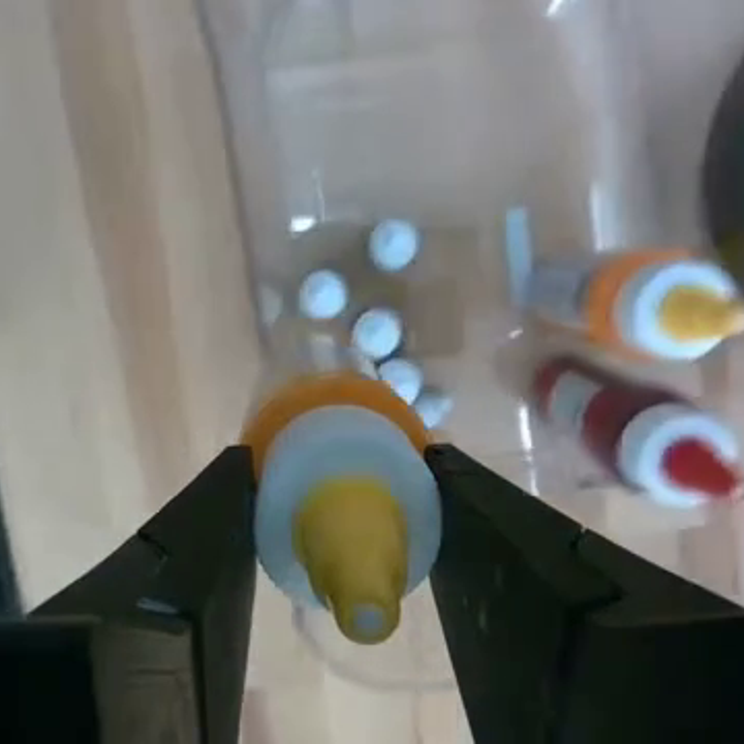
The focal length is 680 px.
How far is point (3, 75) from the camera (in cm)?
28.1
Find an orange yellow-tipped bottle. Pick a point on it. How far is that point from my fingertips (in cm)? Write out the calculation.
Where the fingertips would meet: at (352, 488), depth: about 10.9 cm
Orange yellow-tipped bottle: at (652, 302), depth: about 18.2 cm
Ahead = object depth - fingertip depth = 18.2 - 10.9 = 7.3 cm
Right of the fingertips: about 8.9 cm
Down from the fingertips: about -3.8 cm
Straight-line distance = sqrt(ahead^2 + right^2 + down^2) = sqrt(7.3^2 + 8.9^2 + (-3.8)^2) = 12.1 cm
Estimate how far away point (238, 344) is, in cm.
29.3
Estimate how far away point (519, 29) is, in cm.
26.4
